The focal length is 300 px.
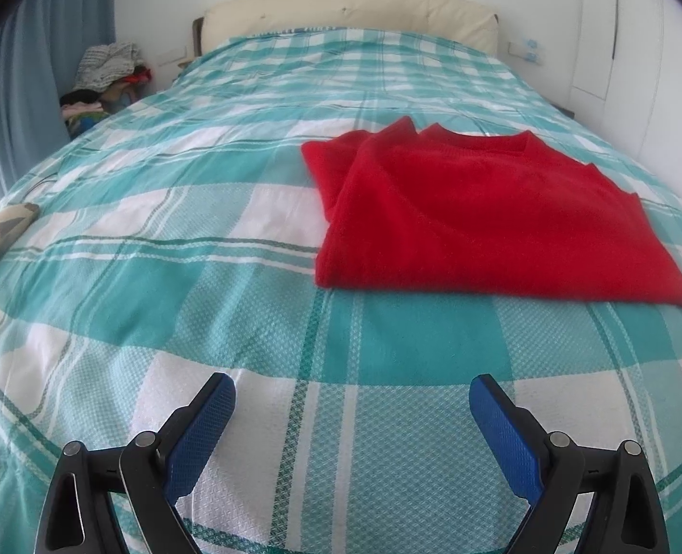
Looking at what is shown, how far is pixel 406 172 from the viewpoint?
0.724 ft

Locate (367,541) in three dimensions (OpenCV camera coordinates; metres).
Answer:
(0.008, 0.091, 0.072)

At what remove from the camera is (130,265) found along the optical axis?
178mm

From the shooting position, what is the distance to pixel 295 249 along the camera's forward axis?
7.53 inches

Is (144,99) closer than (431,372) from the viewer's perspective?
No

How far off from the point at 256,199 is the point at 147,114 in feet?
2.357

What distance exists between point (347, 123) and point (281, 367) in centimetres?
32.2

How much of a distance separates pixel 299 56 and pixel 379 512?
143.4cm

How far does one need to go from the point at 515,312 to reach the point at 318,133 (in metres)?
0.280

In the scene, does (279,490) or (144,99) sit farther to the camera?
(144,99)

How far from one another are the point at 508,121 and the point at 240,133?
18.27 inches

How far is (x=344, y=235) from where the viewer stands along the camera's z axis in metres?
0.165

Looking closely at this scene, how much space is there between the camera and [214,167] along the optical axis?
0.899 feet

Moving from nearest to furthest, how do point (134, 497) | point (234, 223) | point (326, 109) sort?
point (134, 497) < point (234, 223) < point (326, 109)

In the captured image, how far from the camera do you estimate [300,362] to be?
13.1 cm

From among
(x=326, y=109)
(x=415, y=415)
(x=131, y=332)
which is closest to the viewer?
(x=415, y=415)

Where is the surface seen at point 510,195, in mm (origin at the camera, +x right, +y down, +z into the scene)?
(133, -66, 201)

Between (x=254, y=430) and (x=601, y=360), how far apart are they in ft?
0.597

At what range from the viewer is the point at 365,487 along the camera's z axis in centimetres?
8.9

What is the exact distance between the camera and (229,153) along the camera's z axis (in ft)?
0.961

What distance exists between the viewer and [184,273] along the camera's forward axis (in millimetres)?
171

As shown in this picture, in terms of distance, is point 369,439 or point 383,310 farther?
point 383,310

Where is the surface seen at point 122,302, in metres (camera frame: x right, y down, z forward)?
(-0.140, 0.014, 0.153)
